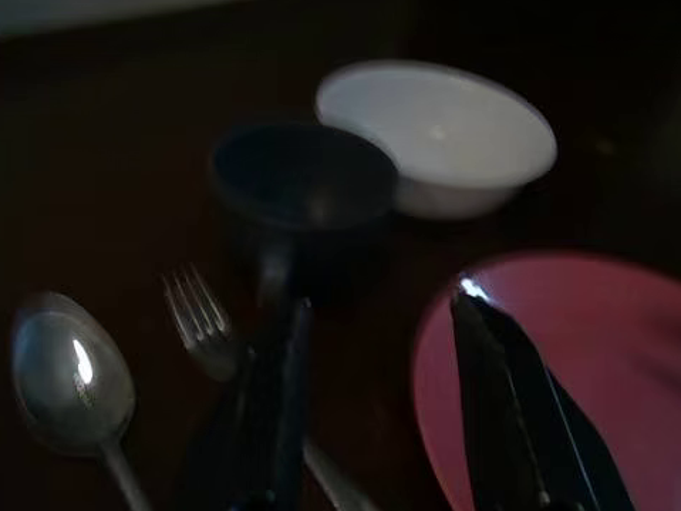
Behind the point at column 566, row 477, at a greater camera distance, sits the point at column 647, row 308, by 249 millimetres.
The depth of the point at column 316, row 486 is 239 millimetres.
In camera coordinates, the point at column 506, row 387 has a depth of 82 millimetres.
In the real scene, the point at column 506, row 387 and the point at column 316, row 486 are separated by 177 millimetres, point to point.
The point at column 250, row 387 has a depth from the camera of 81 millimetres.
